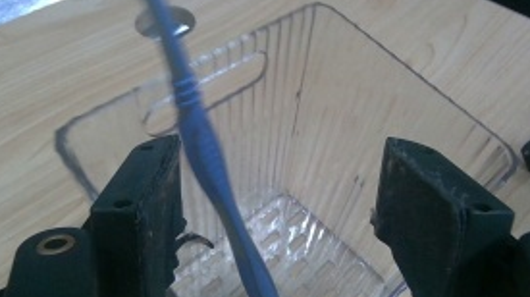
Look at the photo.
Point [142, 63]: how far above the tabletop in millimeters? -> 0
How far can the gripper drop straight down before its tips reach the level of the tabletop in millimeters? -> 109
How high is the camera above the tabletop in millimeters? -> 201
